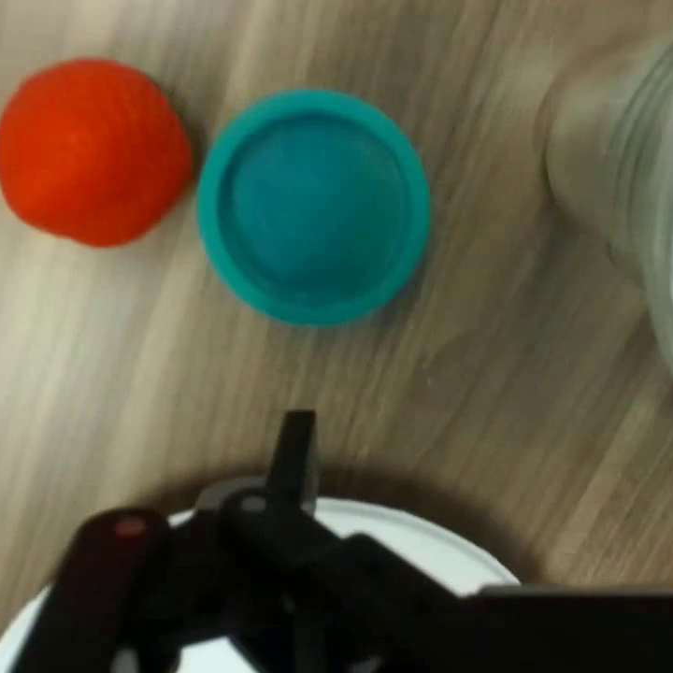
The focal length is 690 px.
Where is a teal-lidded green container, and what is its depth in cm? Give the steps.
Pixel: (313, 207)
Opposite edges: (313, 90), (313, 326)
Span in the image = 326 − 90 = 236 px
Actual span ≈ 5.2 cm
Depth = focal length × actual span ÷ span in the image = 690 × 5.2 ÷ 236 = 15.2 cm
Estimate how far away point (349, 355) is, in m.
0.221
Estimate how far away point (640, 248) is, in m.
0.109
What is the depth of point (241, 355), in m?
0.218
